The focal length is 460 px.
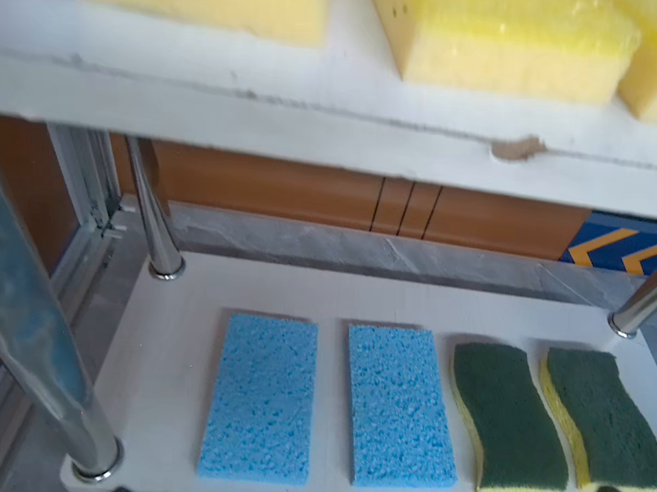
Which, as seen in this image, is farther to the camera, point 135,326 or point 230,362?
point 135,326

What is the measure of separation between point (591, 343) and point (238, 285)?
35.0 cm

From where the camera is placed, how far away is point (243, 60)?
0.411 ft

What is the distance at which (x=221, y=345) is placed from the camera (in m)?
0.389

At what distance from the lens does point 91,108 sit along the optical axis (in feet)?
0.386

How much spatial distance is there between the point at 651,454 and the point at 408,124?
37.8cm

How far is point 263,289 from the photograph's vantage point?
43.1 centimetres

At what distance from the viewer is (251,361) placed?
0.366 meters

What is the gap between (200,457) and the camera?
0.317 meters

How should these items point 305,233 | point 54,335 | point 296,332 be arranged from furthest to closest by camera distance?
point 305,233 → point 296,332 → point 54,335

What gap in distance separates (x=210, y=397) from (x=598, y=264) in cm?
56.0

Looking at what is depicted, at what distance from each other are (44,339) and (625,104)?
0.250 metres

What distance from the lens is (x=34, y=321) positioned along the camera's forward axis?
0.210 meters

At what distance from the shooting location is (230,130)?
0.392 ft

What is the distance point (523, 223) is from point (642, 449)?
1.013 ft

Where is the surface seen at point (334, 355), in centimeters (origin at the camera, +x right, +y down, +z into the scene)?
(0.6, 8.8, 39.5)

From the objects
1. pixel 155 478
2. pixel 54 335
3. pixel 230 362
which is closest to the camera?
pixel 54 335

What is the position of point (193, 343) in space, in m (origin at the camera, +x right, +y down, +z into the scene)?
(-0.108, 0.074, 0.387)

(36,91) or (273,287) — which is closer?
(36,91)

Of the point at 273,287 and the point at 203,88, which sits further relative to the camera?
the point at 273,287

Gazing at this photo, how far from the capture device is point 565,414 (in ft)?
1.213

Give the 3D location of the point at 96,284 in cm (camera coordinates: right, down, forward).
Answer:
(-23.8, 3.8, 50.3)

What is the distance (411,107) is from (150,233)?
12.40 inches
